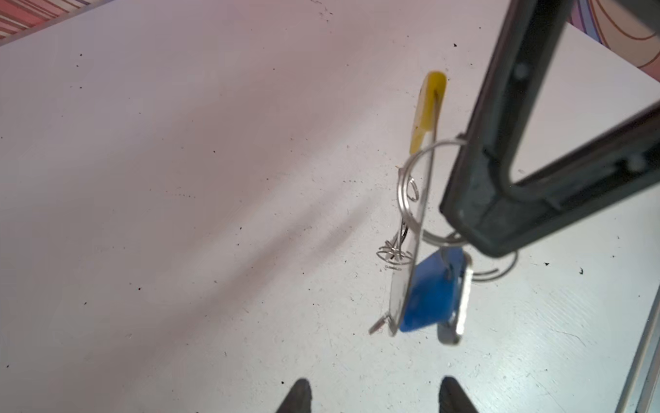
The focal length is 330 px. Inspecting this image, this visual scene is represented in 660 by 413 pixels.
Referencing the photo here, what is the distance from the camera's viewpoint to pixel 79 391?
0.892ft

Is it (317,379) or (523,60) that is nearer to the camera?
(523,60)

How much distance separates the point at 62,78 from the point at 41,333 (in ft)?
0.855

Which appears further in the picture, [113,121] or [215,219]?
[113,121]

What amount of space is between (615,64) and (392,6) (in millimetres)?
358

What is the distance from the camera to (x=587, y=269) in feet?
1.028

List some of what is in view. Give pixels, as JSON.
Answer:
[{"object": "blue-tag key", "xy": [432, 294]}]

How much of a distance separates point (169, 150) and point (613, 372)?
48.7 cm

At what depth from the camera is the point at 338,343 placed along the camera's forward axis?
284 millimetres

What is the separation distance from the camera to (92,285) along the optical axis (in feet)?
1.005

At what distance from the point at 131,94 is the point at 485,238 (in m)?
0.434

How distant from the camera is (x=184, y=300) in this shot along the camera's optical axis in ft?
0.988

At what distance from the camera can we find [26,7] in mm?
452

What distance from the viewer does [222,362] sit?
27.9 centimetres

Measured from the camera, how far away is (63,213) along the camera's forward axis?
1.102ft

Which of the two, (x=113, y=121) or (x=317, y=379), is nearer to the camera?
(x=317, y=379)

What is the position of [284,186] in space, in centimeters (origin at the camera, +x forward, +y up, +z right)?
(35.1, 1.9, -4.4)

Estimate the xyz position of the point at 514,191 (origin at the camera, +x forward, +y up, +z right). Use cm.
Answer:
(6.2, 0.3, 3.8)
